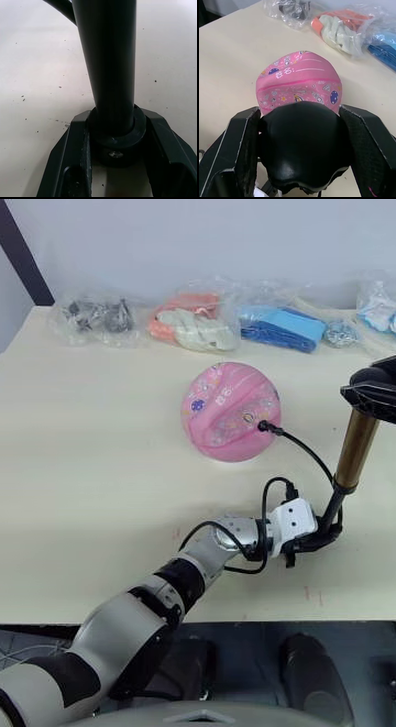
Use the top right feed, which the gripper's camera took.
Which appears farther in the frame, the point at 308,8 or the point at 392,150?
the point at 308,8

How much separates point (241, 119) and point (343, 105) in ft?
0.166

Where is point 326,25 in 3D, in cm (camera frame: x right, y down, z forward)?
(8.9, -22.7, 60.3)

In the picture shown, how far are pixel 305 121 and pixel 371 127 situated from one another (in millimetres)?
27

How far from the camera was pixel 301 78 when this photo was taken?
0.322 m

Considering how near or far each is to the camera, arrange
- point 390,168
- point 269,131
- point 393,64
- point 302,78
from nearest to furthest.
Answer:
point 390,168, point 269,131, point 302,78, point 393,64

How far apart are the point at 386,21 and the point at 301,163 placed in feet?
2.108

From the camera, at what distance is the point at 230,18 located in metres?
0.750

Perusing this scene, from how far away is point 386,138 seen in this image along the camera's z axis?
6.7 cm

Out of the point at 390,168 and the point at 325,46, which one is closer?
the point at 390,168

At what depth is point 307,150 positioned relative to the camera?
0.246 feet

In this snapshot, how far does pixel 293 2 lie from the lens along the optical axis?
27.04 inches

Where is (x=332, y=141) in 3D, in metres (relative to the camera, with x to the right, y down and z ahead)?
(0.014, 0.018, 0.080)

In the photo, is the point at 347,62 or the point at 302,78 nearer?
the point at 302,78

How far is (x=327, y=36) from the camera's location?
58.6 cm

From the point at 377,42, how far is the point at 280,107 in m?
0.544

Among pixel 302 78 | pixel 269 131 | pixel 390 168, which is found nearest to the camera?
pixel 390 168

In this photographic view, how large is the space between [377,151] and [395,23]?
63.7 cm

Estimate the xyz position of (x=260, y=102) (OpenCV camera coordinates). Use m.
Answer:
(-0.069, 0.007, 0.349)

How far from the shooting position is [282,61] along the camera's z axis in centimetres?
35.0

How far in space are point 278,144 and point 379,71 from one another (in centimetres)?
53.0

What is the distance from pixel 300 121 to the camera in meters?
0.084

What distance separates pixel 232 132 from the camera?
6.8 centimetres
